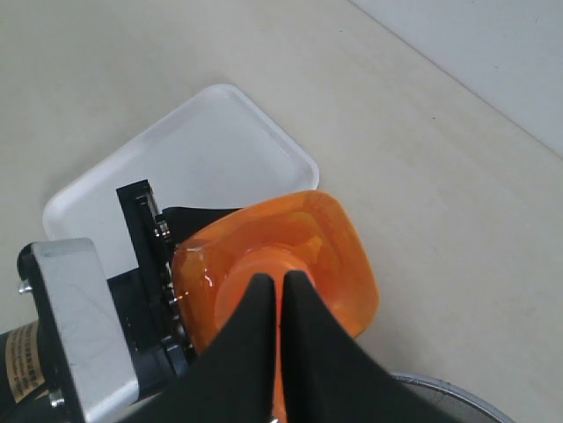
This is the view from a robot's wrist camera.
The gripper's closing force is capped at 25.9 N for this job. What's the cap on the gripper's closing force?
The closing force is capped at 25.9 N.

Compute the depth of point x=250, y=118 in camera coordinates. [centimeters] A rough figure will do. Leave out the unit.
45

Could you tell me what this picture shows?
A close overhead view of a pale surface with a white tray, an orange plastic-looking container and a dark round-rimmed object, with black and silver gripper parts in the foreground.

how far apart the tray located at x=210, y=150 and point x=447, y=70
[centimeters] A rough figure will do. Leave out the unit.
25

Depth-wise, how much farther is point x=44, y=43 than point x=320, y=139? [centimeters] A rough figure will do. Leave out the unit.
14

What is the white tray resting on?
It is resting on a pale, beige surface.

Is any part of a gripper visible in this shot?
Yes, it is.

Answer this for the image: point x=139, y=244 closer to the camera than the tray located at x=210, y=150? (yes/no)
Yes

